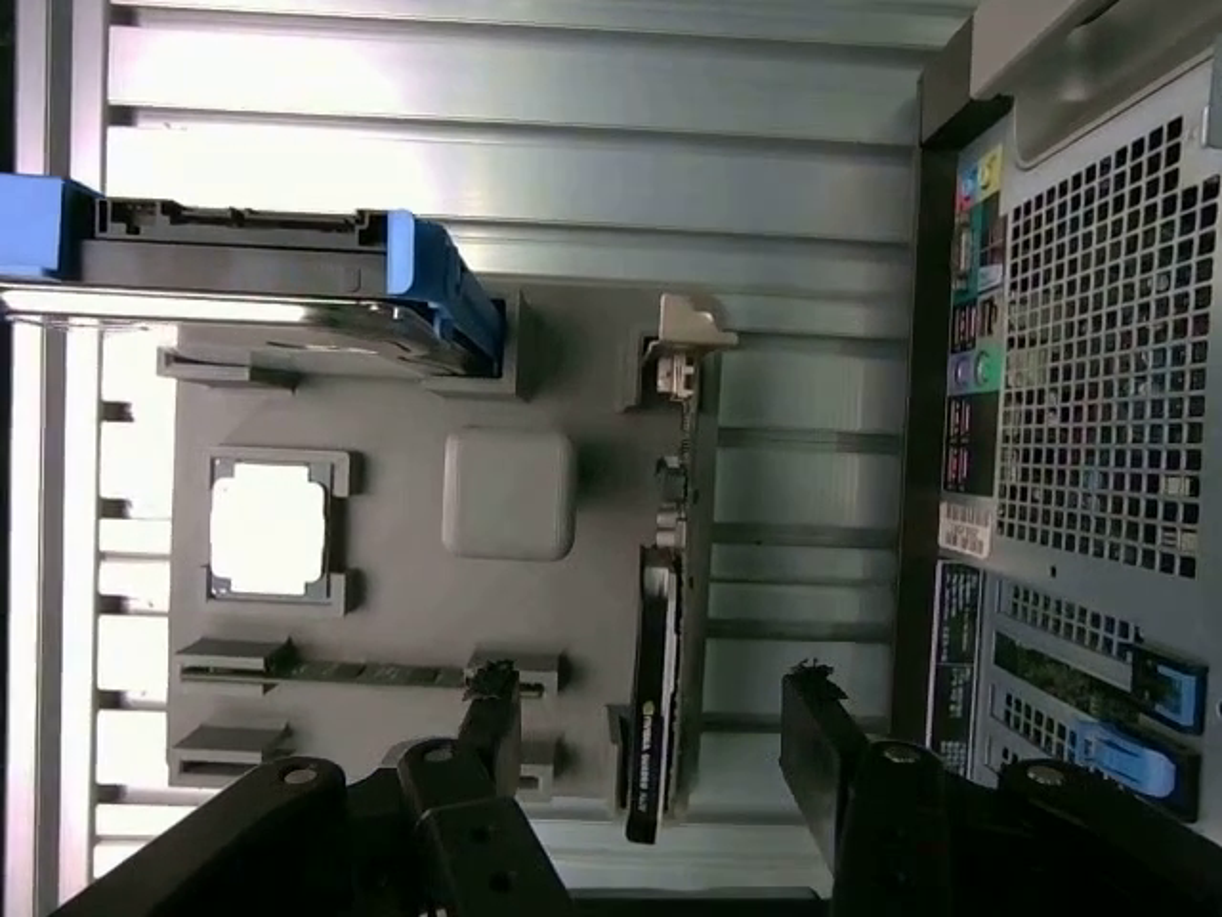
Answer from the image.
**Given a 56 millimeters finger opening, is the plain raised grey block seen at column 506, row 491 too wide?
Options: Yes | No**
No

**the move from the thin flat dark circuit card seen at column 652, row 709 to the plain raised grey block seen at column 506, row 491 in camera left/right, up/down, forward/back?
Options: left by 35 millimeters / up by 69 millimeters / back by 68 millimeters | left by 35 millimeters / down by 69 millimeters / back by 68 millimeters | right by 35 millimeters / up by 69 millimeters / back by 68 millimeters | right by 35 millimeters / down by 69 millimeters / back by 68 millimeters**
left by 35 millimeters / up by 69 millimeters / back by 68 millimeters

